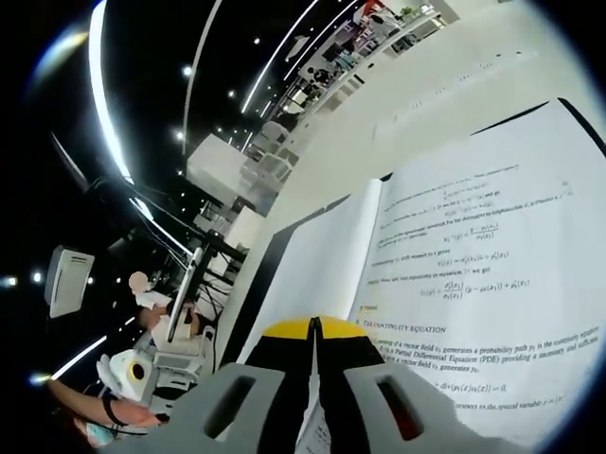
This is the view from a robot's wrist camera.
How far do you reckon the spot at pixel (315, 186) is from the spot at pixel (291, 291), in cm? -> 22.0 cm
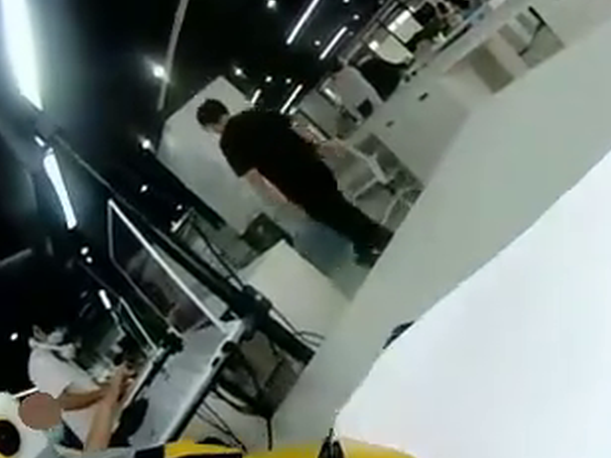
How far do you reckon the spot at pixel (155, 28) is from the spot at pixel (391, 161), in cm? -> 246.3 cm
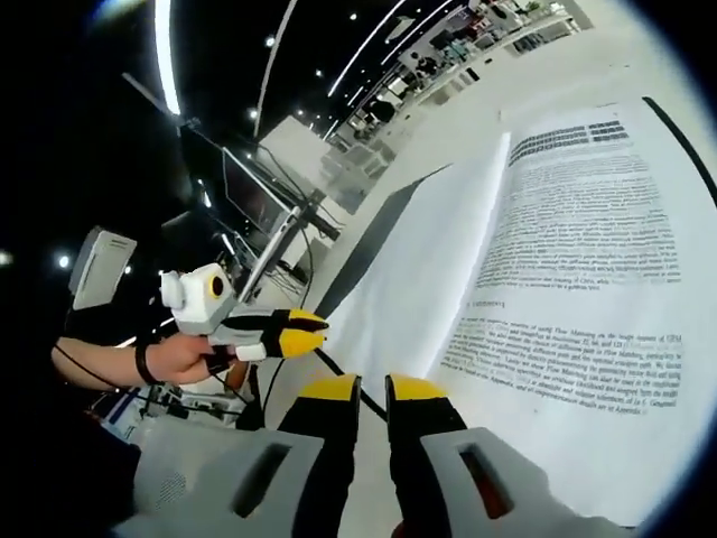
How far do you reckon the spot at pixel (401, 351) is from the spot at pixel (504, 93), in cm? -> 53.9 cm
